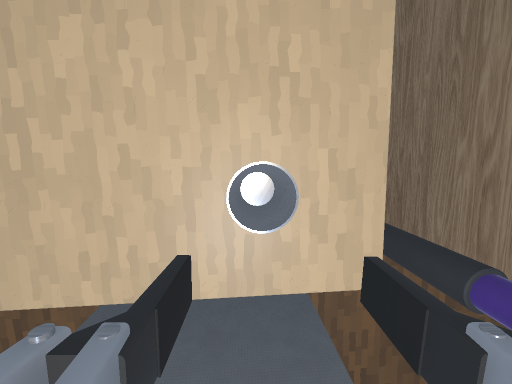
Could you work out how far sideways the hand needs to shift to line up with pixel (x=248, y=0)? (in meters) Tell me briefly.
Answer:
Just about 0.015 meters to the left.
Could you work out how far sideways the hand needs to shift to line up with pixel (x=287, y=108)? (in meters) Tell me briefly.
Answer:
Just about 0.048 meters to the right.
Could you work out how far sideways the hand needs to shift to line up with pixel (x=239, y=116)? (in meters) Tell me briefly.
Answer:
Just about 0.030 meters to the left.
